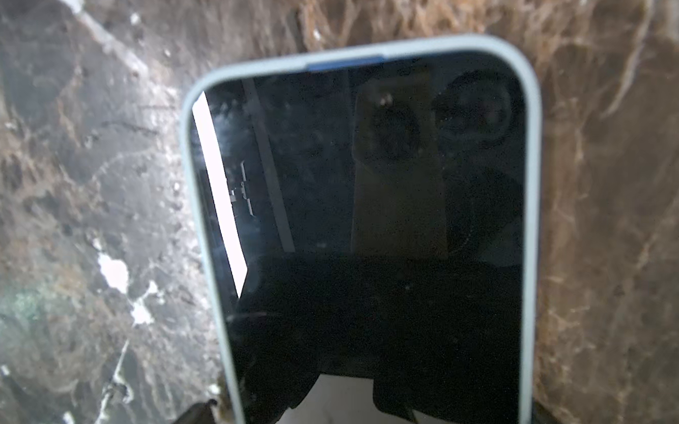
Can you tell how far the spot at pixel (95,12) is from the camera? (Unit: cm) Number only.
8.2

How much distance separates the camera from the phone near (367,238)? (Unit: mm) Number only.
83

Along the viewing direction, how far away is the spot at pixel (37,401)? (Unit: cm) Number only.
10.9

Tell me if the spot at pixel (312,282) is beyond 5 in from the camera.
no

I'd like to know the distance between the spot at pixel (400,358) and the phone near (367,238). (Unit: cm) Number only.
3.2

